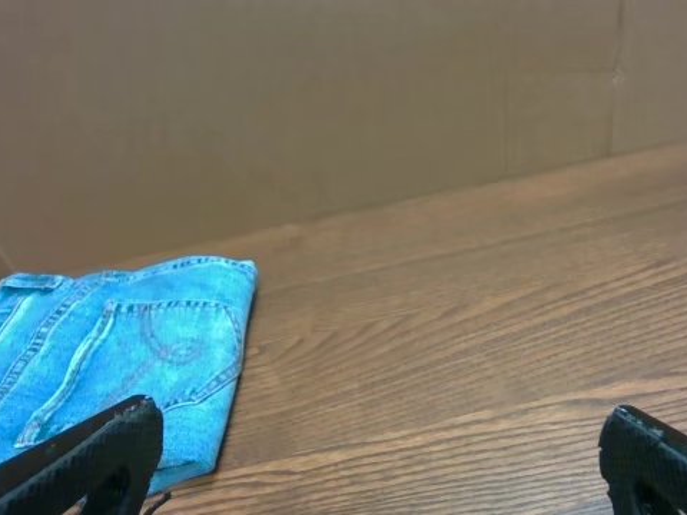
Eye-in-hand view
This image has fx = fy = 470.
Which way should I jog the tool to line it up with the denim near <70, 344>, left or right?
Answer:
left
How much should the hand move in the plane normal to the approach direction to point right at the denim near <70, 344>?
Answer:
left 253 mm; down 153 mm
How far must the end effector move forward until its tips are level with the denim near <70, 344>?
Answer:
about 231 mm
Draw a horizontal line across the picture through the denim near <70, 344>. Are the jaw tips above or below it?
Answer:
below
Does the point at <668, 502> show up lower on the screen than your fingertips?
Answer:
yes
